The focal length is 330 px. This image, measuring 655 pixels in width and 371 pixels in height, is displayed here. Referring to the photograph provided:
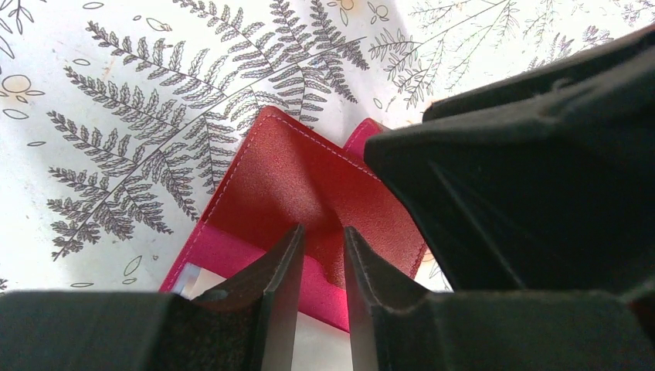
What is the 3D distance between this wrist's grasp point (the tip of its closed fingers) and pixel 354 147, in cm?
4.3

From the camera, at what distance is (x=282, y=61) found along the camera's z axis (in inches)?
6.03

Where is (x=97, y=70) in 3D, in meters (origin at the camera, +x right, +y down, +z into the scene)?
(-0.090, -0.046, 0.128)

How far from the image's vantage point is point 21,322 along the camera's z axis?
0.101 ft

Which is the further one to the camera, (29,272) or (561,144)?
(29,272)

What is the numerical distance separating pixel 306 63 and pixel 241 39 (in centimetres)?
3.1

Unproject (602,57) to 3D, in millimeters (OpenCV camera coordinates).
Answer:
(70, -34, 85)

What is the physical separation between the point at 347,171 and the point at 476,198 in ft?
0.249

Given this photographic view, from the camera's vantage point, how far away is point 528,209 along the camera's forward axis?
7.6 centimetres

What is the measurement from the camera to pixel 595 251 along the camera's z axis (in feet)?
0.222

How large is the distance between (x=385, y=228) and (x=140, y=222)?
0.353 ft

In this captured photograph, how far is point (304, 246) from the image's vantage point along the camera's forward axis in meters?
0.149

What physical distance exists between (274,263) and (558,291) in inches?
2.80

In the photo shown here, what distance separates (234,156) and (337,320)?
0.297 ft

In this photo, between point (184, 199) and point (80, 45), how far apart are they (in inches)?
2.74

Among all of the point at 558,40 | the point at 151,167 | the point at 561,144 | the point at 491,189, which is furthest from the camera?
the point at 558,40

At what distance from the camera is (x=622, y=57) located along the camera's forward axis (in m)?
0.081

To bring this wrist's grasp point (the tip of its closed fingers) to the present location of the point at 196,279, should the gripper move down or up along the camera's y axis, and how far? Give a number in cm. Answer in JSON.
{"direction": "down", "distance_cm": 1.9}

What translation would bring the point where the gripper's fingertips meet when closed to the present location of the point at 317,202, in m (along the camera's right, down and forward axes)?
(-0.003, -0.013, 0.003)

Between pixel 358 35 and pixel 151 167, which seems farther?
pixel 358 35

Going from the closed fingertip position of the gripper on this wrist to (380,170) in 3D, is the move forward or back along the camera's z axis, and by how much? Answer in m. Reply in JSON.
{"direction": "back", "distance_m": 0.032}

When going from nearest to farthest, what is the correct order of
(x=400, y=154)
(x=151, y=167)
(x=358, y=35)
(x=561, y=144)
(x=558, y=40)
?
(x=561, y=144), (x=400, y=154), (x=151, y=167), (x=358, y=35), (x=558, y=40)

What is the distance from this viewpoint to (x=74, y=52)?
125 mm

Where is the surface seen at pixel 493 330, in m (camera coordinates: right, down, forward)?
(0.015, 0.013, 0.031)

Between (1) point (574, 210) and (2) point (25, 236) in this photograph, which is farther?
(2) point (25, 236)

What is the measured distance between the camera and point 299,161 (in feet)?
0.489

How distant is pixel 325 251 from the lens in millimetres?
155
